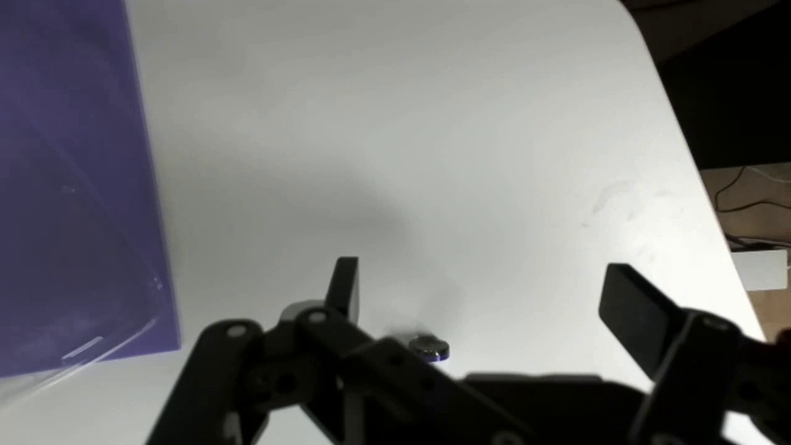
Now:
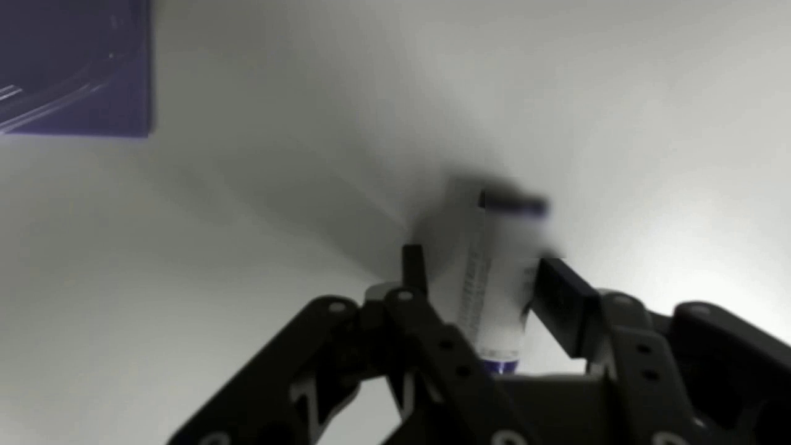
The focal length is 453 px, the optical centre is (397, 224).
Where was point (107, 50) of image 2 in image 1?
[150, 302]
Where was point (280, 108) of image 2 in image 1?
[261, 315]
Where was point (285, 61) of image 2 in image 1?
[258, 287]
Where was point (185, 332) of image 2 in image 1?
out of view
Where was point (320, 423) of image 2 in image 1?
on the gripper
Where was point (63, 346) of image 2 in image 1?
out of view
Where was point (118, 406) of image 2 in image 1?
out of view
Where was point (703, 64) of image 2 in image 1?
[505, 242]
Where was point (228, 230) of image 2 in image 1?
hidden
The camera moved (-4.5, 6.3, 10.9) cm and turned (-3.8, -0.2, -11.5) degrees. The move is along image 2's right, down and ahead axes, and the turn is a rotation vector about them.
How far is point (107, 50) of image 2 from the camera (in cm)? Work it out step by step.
In image 1: (150, 302)
Lens distortion: small
Corrected for the turn = (150, 302) rotated by (3.8, 0.2, 11.5) degrees = (146, 221)
Shift in y = 221 − 50 = 171 px
Pixels from centre = 221 − 224 = -3 px
Depth = (focal length × move down − pixels from centre × move ahead) / shift = (453 × 6.3 − (-3) × 10.9) / 171 = (2853.9 − (-32.7)) / 171 = 2886.6 / 171 = 16.9 cm
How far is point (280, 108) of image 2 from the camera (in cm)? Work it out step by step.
In image 1: (261, 315)
Lens distortion: small
Corrected for the turn = (261, 315) rotated by (3.8, 0.2, 11.5) degrees = (252, 256)
Shift in y = 256 − 108 = 148 px
Pixels from centre = 256 − 224 = 32 px
Depth = (focal length × move down − pixels from centre × move ahead) / shift = (453 × 6.3 − 32 × 10.9) / 148 = (2853.9 − 348.8) / 148 = 2505.1 / 148 = 16.9 cm
